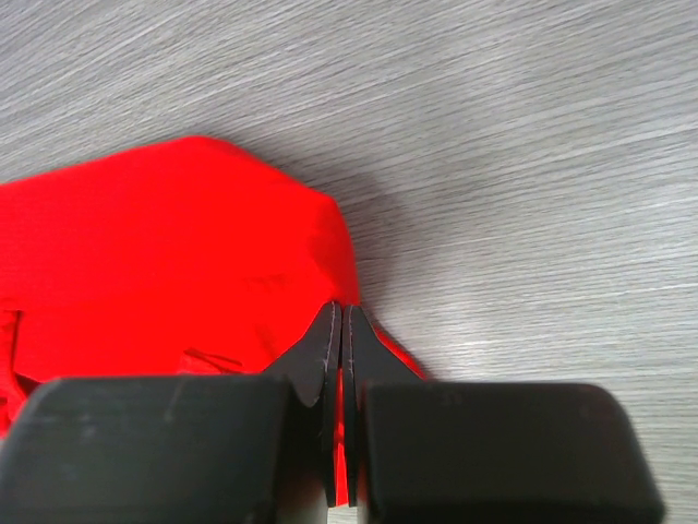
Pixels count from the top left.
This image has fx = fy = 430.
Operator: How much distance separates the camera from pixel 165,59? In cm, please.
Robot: Around 23.9 cm.
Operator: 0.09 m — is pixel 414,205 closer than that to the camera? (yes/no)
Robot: No.
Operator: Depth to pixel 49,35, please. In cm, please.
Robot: I'd say 26.1 cm.
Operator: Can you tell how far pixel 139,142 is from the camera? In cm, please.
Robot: About 25.9 cm.
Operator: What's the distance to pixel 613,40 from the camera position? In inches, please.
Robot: Its depth is about 6.6 in.
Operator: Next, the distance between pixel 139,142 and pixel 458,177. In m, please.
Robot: 0.192 m
